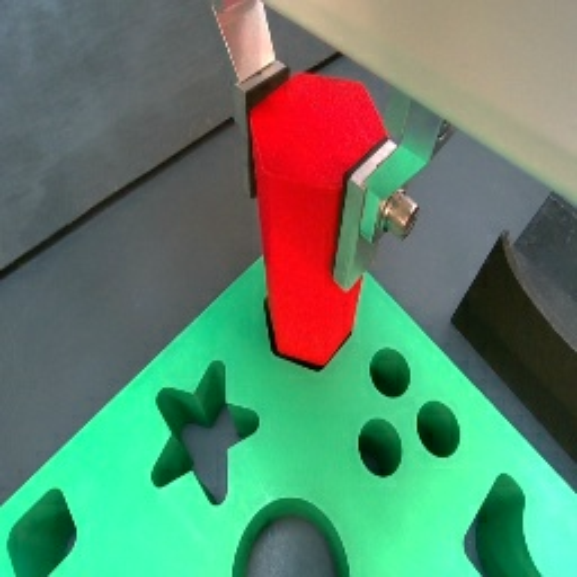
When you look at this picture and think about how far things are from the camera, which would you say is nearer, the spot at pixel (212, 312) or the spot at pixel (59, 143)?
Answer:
the spot at pixel (212, 312)
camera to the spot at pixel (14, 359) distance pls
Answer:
254 mm
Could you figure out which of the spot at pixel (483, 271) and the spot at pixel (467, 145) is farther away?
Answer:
the spot at pixel (467, 145)
